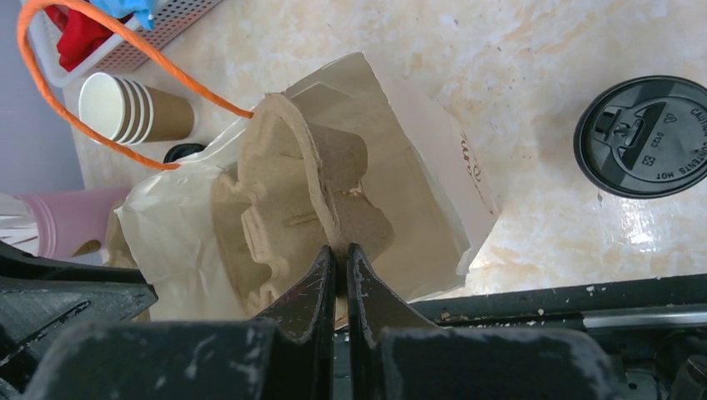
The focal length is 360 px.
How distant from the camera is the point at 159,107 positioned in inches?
19.00

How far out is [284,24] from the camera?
0.480 metres

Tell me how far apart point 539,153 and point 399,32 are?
207 millimetres

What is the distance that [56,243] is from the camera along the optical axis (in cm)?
52.1

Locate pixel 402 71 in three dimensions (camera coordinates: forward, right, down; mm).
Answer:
(421, 57, -154)

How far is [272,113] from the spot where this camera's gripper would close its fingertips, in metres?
0.069

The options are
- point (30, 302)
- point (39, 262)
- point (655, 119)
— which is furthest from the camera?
point (655, 119)

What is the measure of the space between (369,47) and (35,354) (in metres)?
0.411

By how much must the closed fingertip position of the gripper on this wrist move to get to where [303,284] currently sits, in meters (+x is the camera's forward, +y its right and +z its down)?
(-0.049, -0.010, 0.002)

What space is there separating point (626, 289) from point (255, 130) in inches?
15.15

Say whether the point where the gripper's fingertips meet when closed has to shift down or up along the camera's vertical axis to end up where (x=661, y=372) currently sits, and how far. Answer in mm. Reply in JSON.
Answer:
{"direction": "down", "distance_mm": 132}

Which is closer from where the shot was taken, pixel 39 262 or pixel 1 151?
pixel 39 262

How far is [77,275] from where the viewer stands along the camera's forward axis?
0.226 meters

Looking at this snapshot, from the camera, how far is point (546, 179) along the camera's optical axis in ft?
1.214

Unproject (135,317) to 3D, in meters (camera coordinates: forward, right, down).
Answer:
(0.241, -0.148, 0.078)

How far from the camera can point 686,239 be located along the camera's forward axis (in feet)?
1.075

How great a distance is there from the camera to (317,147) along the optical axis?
148 millimetres

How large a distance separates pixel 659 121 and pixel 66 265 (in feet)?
1.362

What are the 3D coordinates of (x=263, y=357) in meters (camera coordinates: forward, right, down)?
(0.033, -0.008, 0.014)

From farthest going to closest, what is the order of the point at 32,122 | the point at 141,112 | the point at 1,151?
the point at 32,122, the point at 1,151, the point at 141,112

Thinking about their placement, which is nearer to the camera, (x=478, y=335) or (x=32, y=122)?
(x=478, y=335)

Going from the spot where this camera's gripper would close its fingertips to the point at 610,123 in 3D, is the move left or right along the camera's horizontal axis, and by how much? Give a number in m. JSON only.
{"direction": "right", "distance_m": 0.191}

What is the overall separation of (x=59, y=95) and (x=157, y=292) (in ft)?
2.338

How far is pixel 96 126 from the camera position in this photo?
46.1cm

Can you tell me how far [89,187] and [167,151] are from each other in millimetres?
233

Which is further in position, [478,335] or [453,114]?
[453,114]

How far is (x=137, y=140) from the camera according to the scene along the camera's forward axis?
47.5 cm
